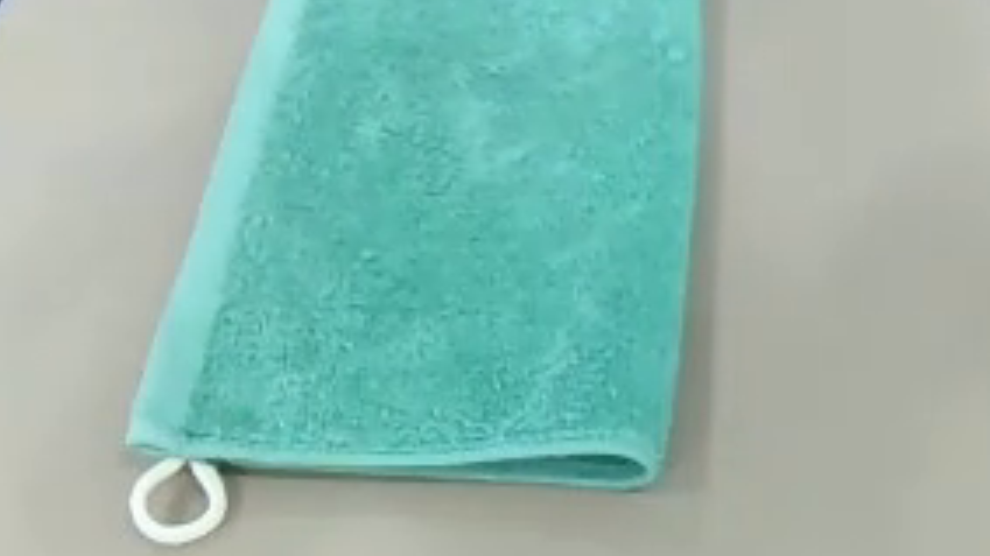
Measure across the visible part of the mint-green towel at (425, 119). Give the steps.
Physical size ≈ 17.6 cm
Opposite edges: (235, 105), (696, 140)
Size in pixels = √((696 − 235)² + (140 − 105)²) = 462 px
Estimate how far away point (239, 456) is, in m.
0.394
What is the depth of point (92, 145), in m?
0.473
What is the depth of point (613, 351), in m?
0.405
